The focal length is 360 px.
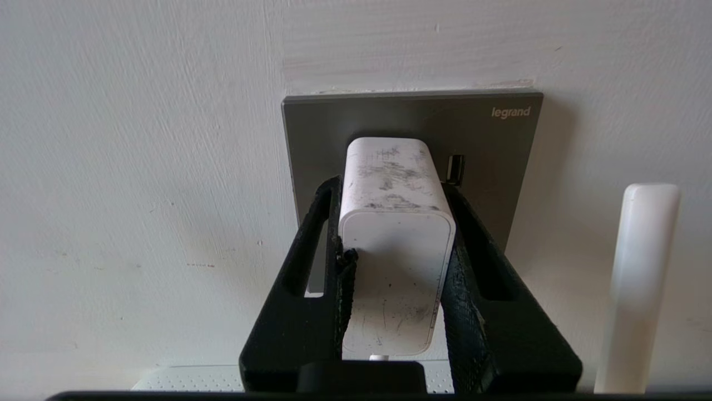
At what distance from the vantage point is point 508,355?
6.5cm

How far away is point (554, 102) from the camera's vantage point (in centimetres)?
12.8

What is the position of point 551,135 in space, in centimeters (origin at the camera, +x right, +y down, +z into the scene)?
(7.3, -2.6, 13.5)

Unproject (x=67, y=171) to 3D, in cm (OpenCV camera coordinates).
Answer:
(-11.2, -1.3, 13.8)

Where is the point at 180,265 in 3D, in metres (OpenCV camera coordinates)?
(-0.081, 0.028, 0.164)

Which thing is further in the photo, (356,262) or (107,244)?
(107,244)

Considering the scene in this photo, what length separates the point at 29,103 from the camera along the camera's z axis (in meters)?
0.124

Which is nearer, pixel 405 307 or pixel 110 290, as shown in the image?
pixel 405 307

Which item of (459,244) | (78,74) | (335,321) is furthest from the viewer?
(78,74)

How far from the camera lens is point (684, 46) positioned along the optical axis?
0.396 ft

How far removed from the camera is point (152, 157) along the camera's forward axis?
0.136 m

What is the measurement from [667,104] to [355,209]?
12.6 cm

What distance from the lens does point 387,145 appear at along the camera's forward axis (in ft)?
0.389

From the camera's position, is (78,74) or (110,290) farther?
(110,290)

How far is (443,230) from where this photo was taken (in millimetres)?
91

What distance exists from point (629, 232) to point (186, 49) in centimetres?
14.7

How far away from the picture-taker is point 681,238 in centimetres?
16.4

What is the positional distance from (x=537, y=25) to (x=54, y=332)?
258mm

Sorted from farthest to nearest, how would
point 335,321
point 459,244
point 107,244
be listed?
1. point 107,244
2. point 459,244
3. point 335,321

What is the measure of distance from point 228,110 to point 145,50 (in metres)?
0.030

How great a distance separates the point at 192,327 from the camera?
185mm

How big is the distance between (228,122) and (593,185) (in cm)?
14.6

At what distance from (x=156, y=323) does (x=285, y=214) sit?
0.098 m
